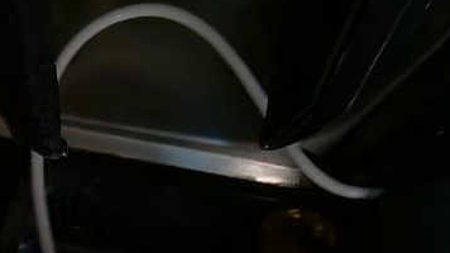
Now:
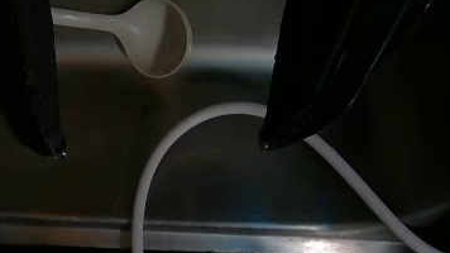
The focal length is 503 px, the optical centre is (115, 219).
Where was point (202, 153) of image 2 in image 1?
[120, 56]
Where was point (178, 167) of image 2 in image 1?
[94, 66]
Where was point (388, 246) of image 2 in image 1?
[286, 171]
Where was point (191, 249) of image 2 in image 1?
[93, 149]
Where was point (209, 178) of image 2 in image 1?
[122, 81]
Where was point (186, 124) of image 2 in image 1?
[105, 21]
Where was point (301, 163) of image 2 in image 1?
[215, 78]
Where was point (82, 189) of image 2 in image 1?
out of view
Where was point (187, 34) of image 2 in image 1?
out of view
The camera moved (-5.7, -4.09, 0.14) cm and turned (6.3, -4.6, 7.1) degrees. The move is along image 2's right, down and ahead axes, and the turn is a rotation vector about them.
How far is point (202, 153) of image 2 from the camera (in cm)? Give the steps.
Match in image 1: (120, 56)
Lens distortion: small
Corrected for the turn = (120, 56) rotated by (-6.3, 4.6, -7.1) degrees = (143, 113)
Parallax in x = 143 − 202 = -59 px
Pixels from centre = 143 − 115 = 28 px
Depth = (focal length × move right − pixels from centre × move ahead) / parallax = (503 × (-5.7) − 28 × 0.14) / (-59) = (-2867.1 − 3.92) / (-59) = -2871.02 / (-59) = 48.7 cm
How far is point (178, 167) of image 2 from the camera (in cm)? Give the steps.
Match in image 1: (94, 66)
Lens distortion: small
Corrected for the turn = (94, 66) rotated by (-6.3, 4.6, -7.1) degrees = (119, 126)
Parallax in x = 119 − 178 = -59 px
Pixels from centre = 119 − 115 = 4 px
Depth = (focal length × move right − pixels from centre × move ahead) / parallax = (503 × (-5.7) − 4 × 0.14) / (-59) = (-2867.1 − 0.56) / (-59) = -2867.66 / (-59) = 48.6 cm
